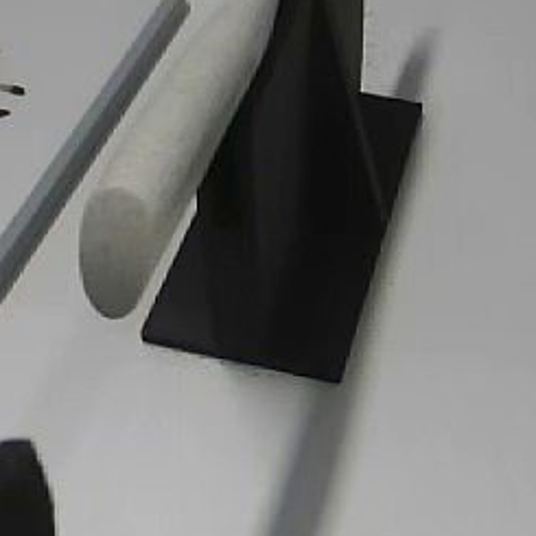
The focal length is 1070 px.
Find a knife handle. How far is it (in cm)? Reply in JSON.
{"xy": [154, 173], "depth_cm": 26.1}
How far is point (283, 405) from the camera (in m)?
0.40
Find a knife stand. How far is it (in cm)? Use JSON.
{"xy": [265, 289], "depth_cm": 38.3}
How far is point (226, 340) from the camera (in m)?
0.40
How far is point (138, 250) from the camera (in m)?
0.26
